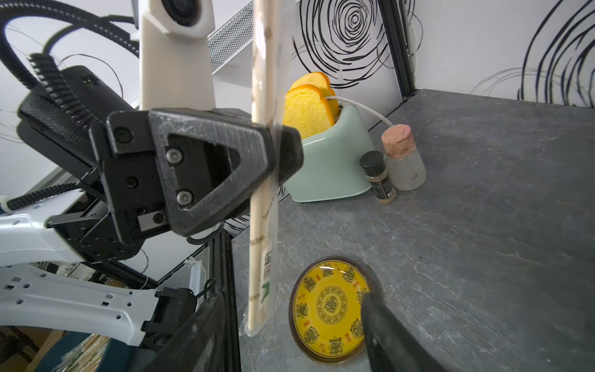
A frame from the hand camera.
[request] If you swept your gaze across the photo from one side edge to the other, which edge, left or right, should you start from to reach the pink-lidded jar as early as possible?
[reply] right
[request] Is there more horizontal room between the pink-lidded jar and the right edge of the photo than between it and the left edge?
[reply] no
